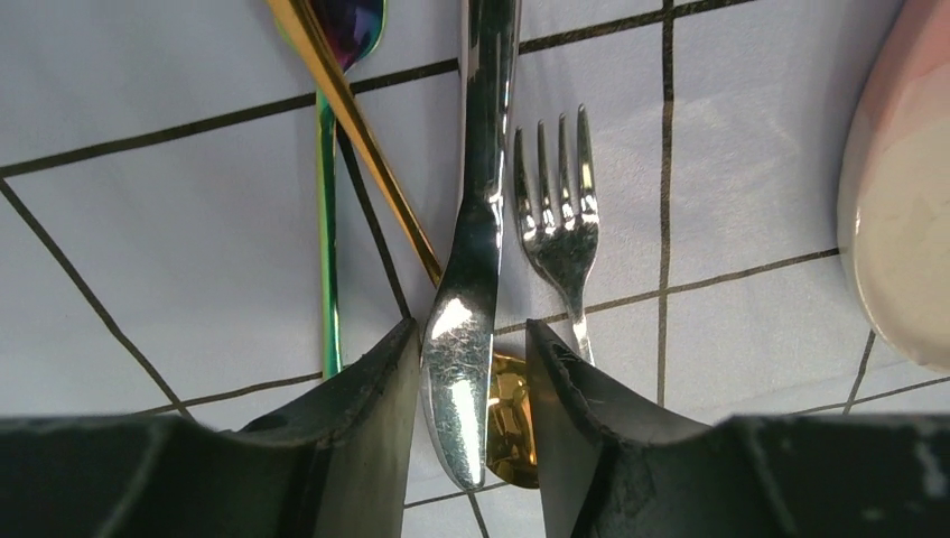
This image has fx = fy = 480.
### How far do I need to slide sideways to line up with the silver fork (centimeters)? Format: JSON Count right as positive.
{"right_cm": 2.5}

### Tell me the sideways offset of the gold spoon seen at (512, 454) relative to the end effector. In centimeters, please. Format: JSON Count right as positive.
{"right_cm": 1.4}

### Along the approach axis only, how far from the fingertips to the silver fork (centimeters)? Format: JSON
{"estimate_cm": 1.4}

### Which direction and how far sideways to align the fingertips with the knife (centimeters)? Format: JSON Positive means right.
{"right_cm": -0.4}

